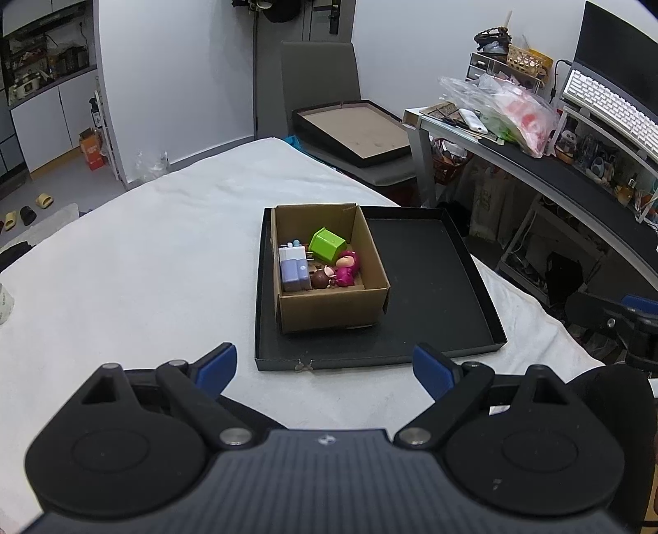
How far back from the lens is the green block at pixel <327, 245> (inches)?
Depth: 19.4 in.
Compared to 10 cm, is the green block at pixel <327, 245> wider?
No.
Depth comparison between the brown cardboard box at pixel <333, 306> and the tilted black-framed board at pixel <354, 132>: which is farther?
The tilted black-framed board is more distant.
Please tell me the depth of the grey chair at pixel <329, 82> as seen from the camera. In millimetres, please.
The grey chair at pixel <329, 82> sits about 973 mm away.
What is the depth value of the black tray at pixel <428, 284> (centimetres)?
Its depth is about 52.1 cm.
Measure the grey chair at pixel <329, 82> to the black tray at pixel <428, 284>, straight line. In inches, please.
I'd say 34.3 in.
